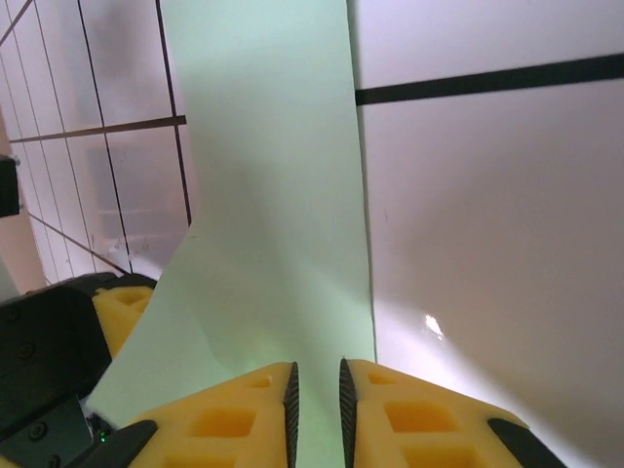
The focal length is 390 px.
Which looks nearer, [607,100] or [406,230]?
[607,100]

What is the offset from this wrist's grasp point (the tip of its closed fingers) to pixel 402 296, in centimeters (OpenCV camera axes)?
(2.3, -1.8, 1.2)

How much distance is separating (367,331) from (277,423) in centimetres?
5.8

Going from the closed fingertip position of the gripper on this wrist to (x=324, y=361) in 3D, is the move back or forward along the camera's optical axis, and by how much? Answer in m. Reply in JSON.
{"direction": "forward", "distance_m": 0.042}

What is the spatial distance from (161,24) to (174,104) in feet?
0.108

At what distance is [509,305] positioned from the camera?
0.084 meters

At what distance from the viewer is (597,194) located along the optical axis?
2.67 inches

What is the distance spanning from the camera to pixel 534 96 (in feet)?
0.234

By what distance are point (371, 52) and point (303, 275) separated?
0.238 feet

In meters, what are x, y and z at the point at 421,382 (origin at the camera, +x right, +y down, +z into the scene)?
(0.022, 0.029, 0.076)

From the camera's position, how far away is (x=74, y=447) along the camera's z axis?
6.08 inches

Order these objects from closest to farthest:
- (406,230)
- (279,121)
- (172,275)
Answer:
(406,230) < (279,121) < (172,275)

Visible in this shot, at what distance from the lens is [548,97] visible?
0.229 ft

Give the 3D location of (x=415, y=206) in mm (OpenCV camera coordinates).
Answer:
(26, -8, 95)

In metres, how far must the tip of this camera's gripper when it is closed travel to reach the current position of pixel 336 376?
0.042

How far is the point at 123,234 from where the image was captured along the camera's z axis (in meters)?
0.264

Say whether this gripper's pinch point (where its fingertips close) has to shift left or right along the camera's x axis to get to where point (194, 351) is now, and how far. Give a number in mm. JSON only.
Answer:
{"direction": "left", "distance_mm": 45}

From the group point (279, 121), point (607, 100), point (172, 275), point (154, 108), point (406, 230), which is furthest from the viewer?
point (154, 108)

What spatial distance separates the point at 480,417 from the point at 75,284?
15.6 centimetres

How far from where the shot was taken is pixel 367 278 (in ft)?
0.367

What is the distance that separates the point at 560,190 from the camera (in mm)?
72

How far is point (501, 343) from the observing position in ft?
0.287

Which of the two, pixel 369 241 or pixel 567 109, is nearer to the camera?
pixel 567 109

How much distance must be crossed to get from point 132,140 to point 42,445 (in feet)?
0.491

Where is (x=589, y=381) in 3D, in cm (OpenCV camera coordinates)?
(5.5, 2.9, 7.6)

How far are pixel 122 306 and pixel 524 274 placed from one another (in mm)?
135
